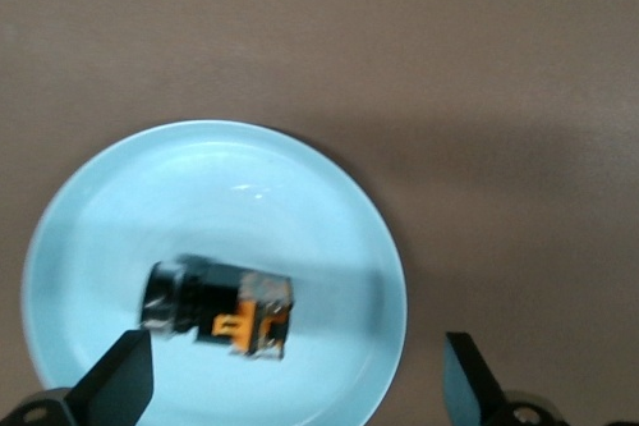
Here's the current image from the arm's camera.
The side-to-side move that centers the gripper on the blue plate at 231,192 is 38 millimetres left.
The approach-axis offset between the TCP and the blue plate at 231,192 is 86 millimetres.
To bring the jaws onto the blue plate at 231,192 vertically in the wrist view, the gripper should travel 45 millimetres up.
